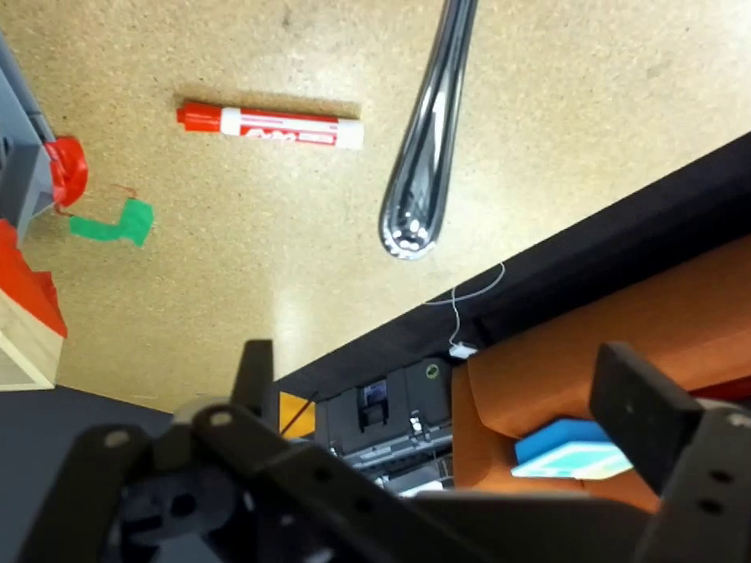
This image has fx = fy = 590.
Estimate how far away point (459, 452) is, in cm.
241.3
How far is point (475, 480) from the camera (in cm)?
229.8
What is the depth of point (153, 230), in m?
0.52
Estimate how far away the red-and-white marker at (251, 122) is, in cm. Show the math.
Real span: about 12.6 cm
Edge pixels: (177, 115), (363, 135)
Span in pixels = sqrt((363 - 177)^2 + (135 - 115)^2) = 187 px
Depth = focal length * real span / span in pixels = 590 * 12.6 / 187 = 39.8 cm
